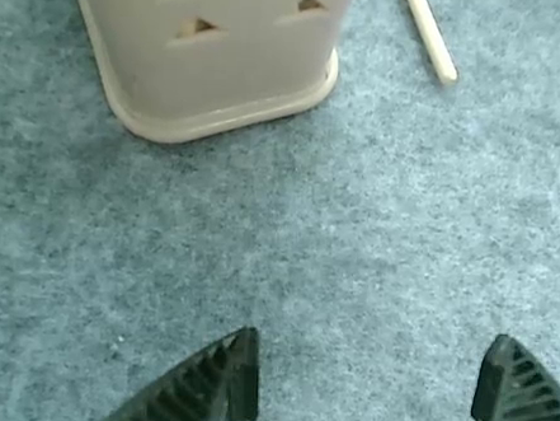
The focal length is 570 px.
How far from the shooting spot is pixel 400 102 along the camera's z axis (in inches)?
7.51

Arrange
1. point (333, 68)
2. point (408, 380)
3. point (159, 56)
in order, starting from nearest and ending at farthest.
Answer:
point (159, 56), point (408, 380), point (333, 68)

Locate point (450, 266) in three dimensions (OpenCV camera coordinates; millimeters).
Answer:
(52, 17, 173)

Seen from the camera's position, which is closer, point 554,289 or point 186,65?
point 186,65

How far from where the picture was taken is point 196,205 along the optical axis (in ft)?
0.56

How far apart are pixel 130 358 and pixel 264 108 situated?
0.268ft

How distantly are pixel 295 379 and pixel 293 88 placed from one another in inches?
3.34

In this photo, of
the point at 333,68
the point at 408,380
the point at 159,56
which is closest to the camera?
the point at 159,56

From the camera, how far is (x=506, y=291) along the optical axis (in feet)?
0.57

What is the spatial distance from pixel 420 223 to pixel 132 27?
0.327ft

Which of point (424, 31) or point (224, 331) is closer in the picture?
point (224, 331)

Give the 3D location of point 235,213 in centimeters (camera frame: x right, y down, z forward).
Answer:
(-1.3, 0.1, 17.0)

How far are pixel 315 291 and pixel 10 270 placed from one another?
83 mm

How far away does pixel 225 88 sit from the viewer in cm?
16.0

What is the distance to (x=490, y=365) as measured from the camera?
4.57 inches

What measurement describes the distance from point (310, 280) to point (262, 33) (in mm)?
69

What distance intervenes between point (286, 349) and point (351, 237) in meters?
0.04

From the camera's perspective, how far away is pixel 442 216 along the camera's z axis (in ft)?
0.58

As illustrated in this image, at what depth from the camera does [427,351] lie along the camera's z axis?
163mm

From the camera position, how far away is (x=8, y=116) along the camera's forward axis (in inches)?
6.74

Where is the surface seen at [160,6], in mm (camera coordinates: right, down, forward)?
(-25, -42, 122)

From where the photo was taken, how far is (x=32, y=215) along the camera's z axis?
162 mm

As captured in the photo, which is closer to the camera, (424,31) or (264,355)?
(264,355)
